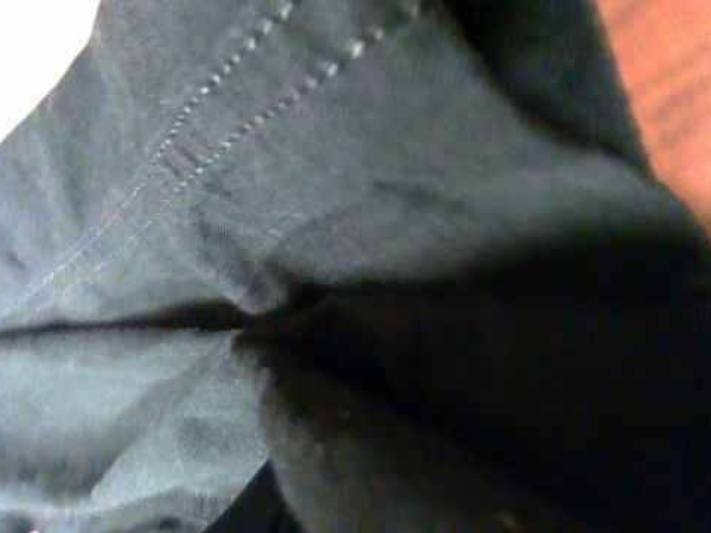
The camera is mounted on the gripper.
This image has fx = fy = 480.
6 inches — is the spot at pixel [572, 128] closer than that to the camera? yes
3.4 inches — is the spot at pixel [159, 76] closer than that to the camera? no
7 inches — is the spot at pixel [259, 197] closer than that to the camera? yes
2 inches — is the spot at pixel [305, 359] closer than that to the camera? no
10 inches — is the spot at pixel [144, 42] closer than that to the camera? yes
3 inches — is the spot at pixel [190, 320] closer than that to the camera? no
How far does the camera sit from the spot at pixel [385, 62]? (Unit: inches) 3.5 inches
